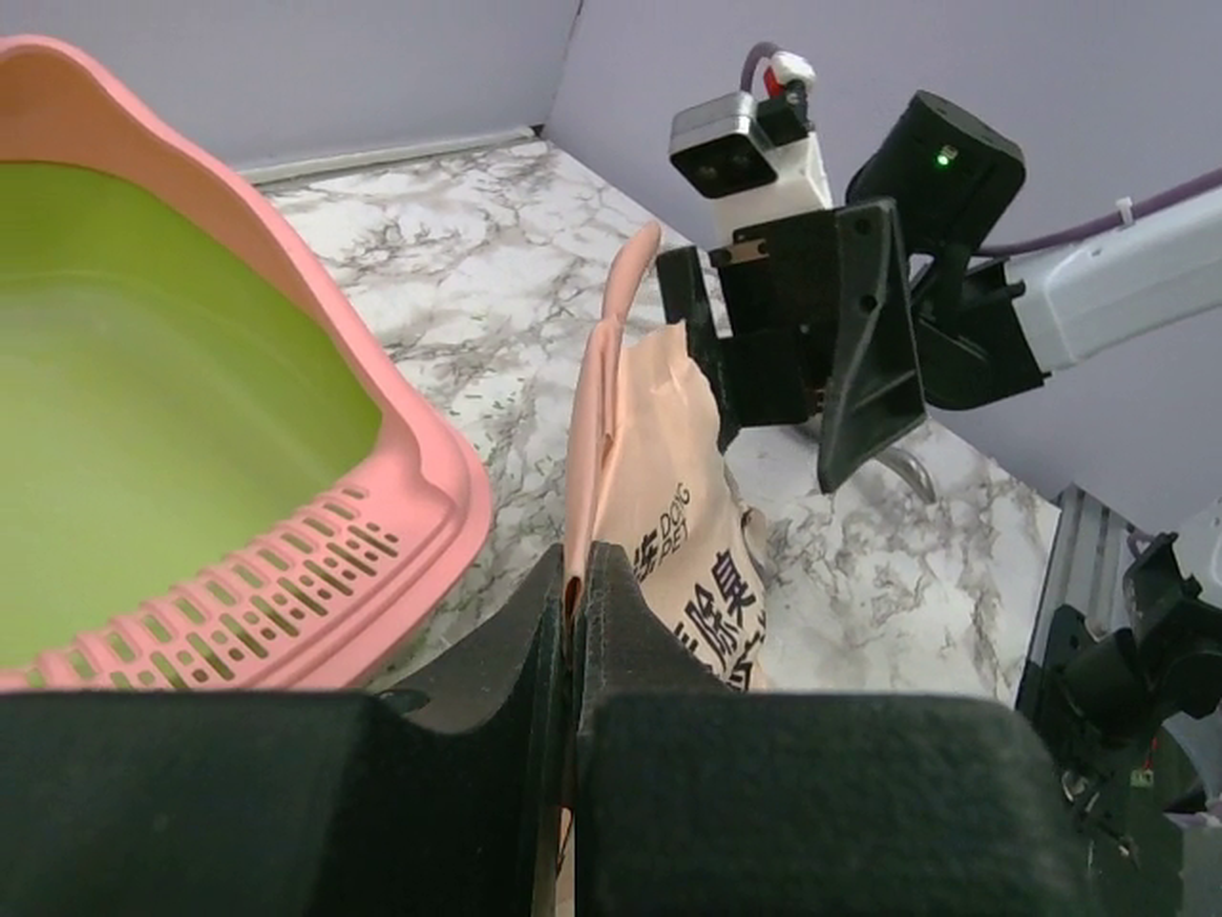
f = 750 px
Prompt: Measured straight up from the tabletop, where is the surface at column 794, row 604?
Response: 0.0cm

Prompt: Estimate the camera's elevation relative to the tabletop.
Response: 35.8cm

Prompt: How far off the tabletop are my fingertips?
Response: 24.5cm

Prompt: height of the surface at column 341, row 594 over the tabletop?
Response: 9.4cm

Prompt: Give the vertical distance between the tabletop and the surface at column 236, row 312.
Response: 4.5cm

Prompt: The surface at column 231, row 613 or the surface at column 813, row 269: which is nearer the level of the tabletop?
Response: the surface at column 231, row 613

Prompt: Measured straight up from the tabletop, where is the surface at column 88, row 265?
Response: 2.2cm

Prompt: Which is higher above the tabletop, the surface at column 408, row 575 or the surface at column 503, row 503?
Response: the surface at column 408, row 575

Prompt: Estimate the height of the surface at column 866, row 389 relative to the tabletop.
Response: 21.3cm

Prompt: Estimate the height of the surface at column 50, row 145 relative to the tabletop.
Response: 9.3cm

